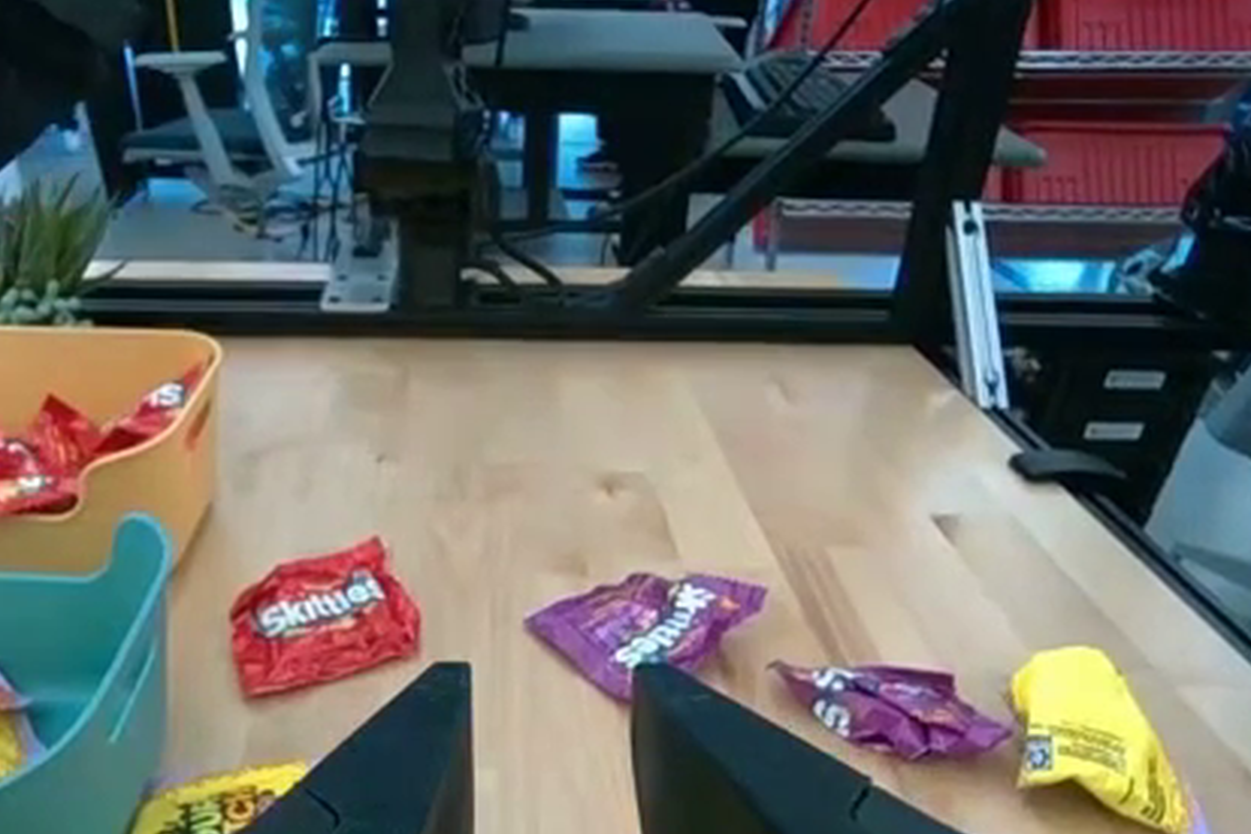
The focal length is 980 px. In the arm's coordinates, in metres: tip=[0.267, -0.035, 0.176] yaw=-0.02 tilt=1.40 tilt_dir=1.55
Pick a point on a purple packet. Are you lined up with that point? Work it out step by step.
Purple packet: at (651, 617)
Spot straight below the gripper: below the picture
Offset right in the picture ≈ 0.063 m
Offset up in the picture ≈ 0.260 m
Picture right, in the arm's axes = (cos(yaw), sin(yaw)) = (cos(-0.02), sin(-0.02)) = (1.000, -0.020)
Picture up, in the arm's axes = (-sin(yaw), cos(yaw)) = (0.020, 1.000)
Move = offset right · picture right + offset up · picture up = 0.063 · (1.000, -0.020) + 0.260 · (0.020, 1.000) = (0.068, 0.259) m
Goal = tip + move = (0.267, -0.035) + (0.068, 0.259) = (0.335, 0.224) m
Length of the move = √(0.068² + 0.259²) = 0.268 m
Lined up (within 0.02 m)? 0.268 ≥ 0.02, so no
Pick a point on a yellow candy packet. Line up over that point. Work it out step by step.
Yellow candy packet: at (1095, 747)
Spot straight below the gripper: below the picture
Offset right in the picture ≈ 0.205 m
Offset up in the picture ≈ 0.172 m
Picture right, in the arm's axes = (cos(yaw), sin(yaw)) = (cos(-0.02), sin(-0.02)) = (1.000, -0.020)
Picture up, in the arm's axes = (-sin(yaw), cos(yaw)) = (0.020, 1.000)
Move = offset right · picture right + offset up · picture up = 0.205 · (1.000, -0.020) + 0.172 · (0.020, 1.000) = (0.208, 0.168) m
Goal = tip + move = (0.267, -0.035) + (0.208, 0.168) = (0.475, 0.133) m
Length of the move = √(0.208² + 0.168²) = 0.267 m
Lined up already (within 0.02 m)? 0.267 ≥ 0.02, so no
